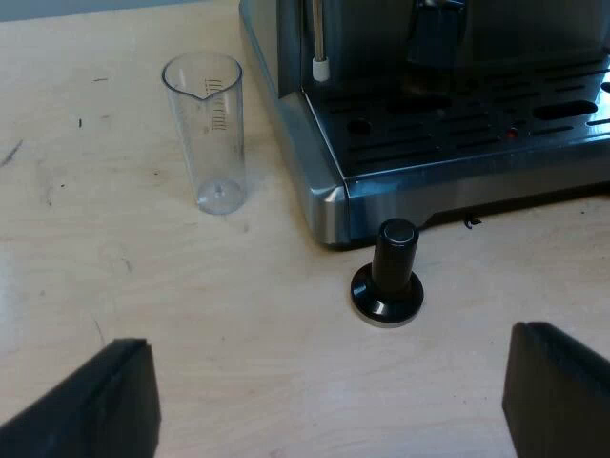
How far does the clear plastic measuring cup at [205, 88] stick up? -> As it sits, the clear plastic measuring cup at [205, 88] is 4.4 inches tall.
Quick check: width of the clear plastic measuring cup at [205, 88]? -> In reality, the clear plastic measuring cup at [205, 88] is 1.7 inches wide.
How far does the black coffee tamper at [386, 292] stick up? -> As it sits, the black coffee tamper at [386, 292] is 2.8 inches tall.
